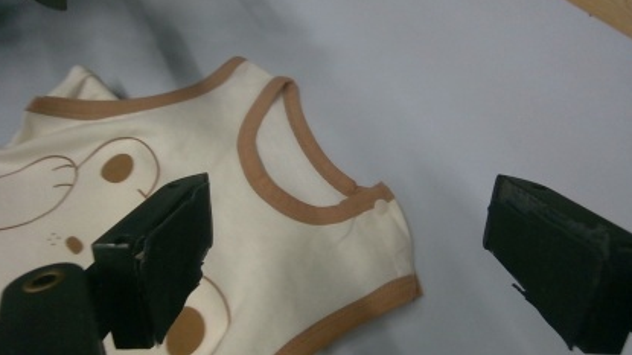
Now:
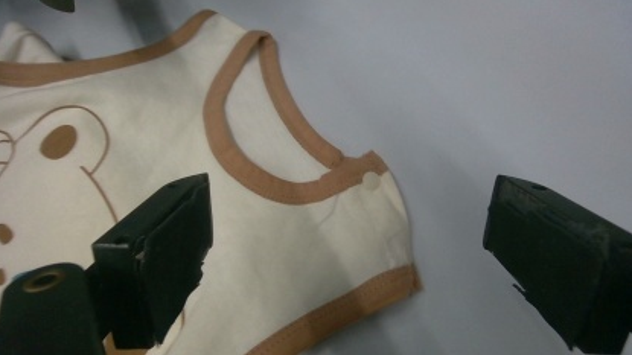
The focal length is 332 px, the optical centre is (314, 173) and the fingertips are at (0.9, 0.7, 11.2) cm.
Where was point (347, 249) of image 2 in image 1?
[362, 262]
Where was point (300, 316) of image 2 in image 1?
[324, 316]
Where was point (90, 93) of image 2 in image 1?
[142, 127]
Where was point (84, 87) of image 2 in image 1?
[137, 121]
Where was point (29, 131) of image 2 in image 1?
[90, 158]
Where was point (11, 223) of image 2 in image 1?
[80, 236]
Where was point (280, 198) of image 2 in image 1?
[306, 219]
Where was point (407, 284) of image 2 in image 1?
[411, 290]
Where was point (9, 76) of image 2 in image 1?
[73, 111]
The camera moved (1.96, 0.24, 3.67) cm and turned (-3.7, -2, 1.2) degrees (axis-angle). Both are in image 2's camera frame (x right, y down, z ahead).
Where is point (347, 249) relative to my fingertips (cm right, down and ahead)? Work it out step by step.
Same point in image 1: (362, 262)
Lens distortion: small
With the camera's turn undone = (362, 262) rotated by (3.7, 2, -1.2) degrees = (375, 239)
Shift in x = 375 − 347 = 28 px
Pixels from centre = 375 − 314 = 61 px
Depth = (focal length × move right − pixels from centre × move ahead) / shift = (332 × 1.96 − 61 × 3.67) / 28 = (650.72 − 223.87) / 28 = 426.85 / 28 = 15.2 cm
Right of the camera = (x − centre x) × depth / focal length = (347 − 314) × 15.2 / 332 = 1.5 cm
Down from the camera = (y − centre y) × depth / focal length = (249 − 173) × 15.2 / 332 = 3.5 cm
Offset = (right, down, depth) − fingertips = (1.5, 3.5, 15.2) − (0.9, 0.7, 11.2) = (0.6, 2.8, 4.0) cm
If I closed now, would that point be between the fingertips? no
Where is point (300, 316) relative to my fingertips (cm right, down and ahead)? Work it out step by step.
Same point in image 1: (324, 316)
Lens distortion: small
With the camera's turn undone = (324, 316) rotated by (3.7, 2, -1.2) degrees = (338, 291)
Shift in x = 338 − 300 = 38 px
Pixels from centre = 338 − 314 = 24 px
Depth = (focal length × move right − pixels from centre × move ahead) / shift = (332 × 1.96 − 24 × 3.67) / 38 = (650.72 − 88.08) / 38 = 562.64 / 38 = 14.8 cm
Right of the camera = (x − centre x) × depth / focal length = (300 − 314) × 14.8 / 332 = -0.6 cm
Down from the camera = (y − centre y) × depth / focal length = (316 − 173) × 14.8 / 332 = 6.4 cm
Offset = (right, down, depth) − fingertips = (-0.6, 6.4, 14.8) − (0.9, 0.7, 11.2) = (-1.5, 5.7, 3.6) cm
If I closed now, would that point be between the fingertips? no
